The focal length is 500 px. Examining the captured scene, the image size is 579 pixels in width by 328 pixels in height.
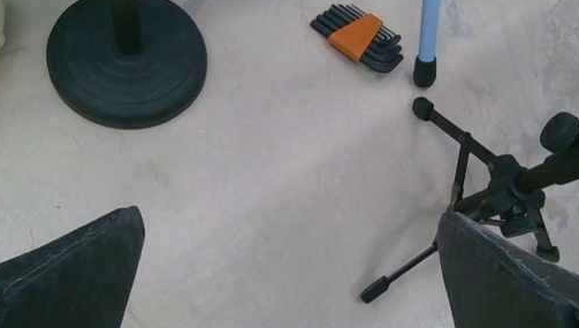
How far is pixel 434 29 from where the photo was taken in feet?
1.251

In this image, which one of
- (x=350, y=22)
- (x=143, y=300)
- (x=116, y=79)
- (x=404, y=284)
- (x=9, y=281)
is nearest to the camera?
(x=9, y=281)

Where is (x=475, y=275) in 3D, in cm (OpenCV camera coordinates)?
(4.3, 2.6, 11.4)

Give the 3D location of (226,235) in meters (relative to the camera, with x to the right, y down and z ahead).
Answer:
(-0.043, 0.048, 0.345)

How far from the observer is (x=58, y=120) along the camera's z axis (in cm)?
34.1

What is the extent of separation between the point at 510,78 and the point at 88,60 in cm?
36.3

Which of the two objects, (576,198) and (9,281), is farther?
(576,198)

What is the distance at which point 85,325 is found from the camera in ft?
0.374

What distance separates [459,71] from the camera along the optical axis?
0.441 m

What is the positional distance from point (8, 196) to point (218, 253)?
0.446 feet

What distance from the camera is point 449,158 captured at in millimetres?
409

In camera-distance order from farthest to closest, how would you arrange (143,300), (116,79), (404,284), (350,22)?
1. (350,22)
2. (404,284)
3. (116,79)
4. (143,300)

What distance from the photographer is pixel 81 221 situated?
0.326 metres

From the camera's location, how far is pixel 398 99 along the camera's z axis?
41.5 centimetres

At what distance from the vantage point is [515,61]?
46.1 centimetres

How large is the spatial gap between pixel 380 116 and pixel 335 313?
159mm

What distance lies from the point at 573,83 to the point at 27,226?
0.484 m

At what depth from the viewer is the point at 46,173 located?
330 millimetres

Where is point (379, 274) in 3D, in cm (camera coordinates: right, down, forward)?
(6.6, 8.0, 36.3)

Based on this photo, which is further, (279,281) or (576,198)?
(576,198)

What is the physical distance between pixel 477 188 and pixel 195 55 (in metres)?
0.250

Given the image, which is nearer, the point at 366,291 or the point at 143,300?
the point at 143,300

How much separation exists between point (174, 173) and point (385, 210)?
0.159 m
